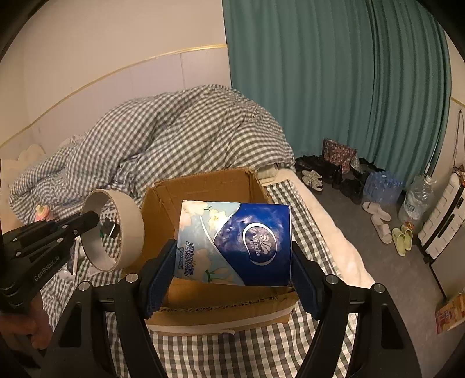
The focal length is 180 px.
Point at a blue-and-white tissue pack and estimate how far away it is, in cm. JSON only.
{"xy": [230, 243], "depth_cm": 10.0}
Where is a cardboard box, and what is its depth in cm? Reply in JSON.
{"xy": [246, 306], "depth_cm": 15.2}
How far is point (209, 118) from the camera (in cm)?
49.4
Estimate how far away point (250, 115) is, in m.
0.565
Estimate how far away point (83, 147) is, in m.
0.416
